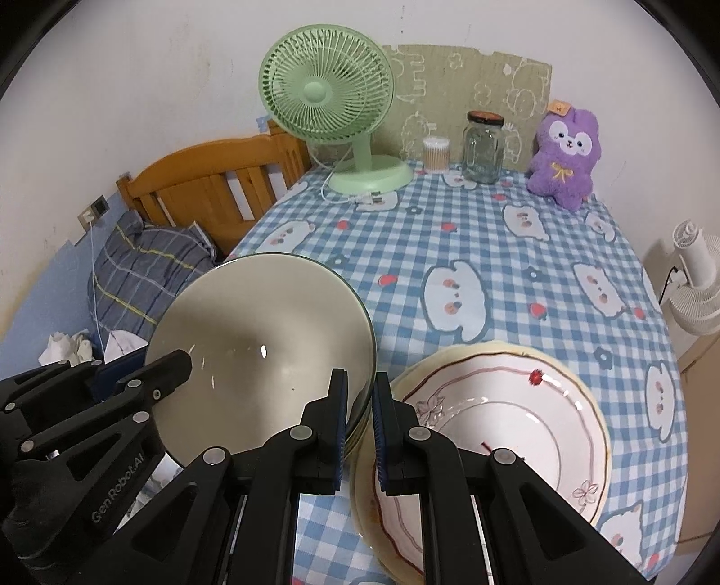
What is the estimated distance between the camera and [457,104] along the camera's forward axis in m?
0.428

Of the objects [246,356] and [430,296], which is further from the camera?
[430,296]

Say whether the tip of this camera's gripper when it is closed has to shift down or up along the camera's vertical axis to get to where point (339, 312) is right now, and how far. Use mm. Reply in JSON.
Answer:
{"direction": "up", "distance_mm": 35}

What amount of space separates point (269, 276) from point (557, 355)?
28.2 cm

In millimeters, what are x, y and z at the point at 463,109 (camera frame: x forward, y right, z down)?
(431, 217, -413)

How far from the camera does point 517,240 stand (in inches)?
13.85

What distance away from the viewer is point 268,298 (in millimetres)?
172

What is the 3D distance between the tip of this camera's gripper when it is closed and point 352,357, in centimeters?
1.7

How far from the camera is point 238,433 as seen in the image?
0.148 m

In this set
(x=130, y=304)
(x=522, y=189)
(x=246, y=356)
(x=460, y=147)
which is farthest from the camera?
(x=130, y=304)

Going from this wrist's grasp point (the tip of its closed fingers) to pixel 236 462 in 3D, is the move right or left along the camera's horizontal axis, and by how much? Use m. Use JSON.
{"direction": "left", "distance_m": 0.037}

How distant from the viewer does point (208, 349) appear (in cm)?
16.2

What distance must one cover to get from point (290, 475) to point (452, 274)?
30.8 cm

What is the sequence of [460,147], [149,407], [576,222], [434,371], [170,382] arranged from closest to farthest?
[149,407] → [170,382] → [434,371] → [576,222] → [460,147]

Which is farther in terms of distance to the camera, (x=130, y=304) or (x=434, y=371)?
(x=130, y=304)

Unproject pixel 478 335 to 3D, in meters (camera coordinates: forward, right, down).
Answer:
(0.267, 0.124, 0.026)

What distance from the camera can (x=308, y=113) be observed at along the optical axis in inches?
13.30

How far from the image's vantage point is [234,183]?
729 millimetres

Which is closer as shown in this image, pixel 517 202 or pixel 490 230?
pixel 490 230

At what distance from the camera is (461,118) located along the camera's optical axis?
44.9 cm

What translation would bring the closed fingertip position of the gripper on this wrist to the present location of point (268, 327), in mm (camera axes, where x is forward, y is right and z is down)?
(49, -60, -24)

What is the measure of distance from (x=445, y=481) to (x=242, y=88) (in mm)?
798

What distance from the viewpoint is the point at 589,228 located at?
349mm

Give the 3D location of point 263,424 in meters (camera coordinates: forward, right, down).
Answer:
(0.162, -0.061, 0.075)

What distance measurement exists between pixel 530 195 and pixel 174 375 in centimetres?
60.0

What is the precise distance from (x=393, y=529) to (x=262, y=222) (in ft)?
1.592

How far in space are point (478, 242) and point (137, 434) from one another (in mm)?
407
